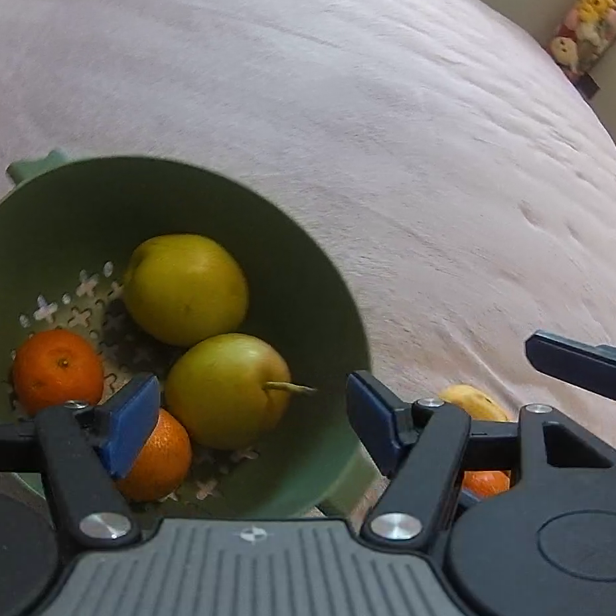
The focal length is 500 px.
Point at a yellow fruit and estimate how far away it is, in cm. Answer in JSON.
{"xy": [184, 289], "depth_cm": 24.8}
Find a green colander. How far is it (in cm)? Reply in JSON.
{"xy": [44, 259], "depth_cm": 24.9}
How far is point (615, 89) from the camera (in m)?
1.817
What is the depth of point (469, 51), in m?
0.868
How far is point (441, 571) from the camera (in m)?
0.049
